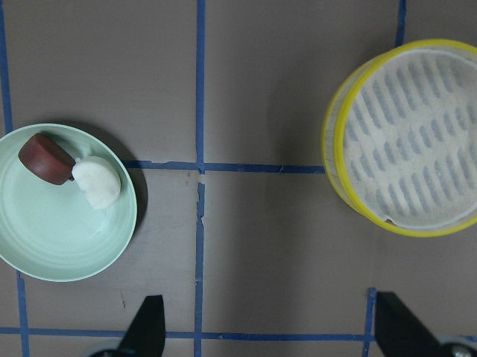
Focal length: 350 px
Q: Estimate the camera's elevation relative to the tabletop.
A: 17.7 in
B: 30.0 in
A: A
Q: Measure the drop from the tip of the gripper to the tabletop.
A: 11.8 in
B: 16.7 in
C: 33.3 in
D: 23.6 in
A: A
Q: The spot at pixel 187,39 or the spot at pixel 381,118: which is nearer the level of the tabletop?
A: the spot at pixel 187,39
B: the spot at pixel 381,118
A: A
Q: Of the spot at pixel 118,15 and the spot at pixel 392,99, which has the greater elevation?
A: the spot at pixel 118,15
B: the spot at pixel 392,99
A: B
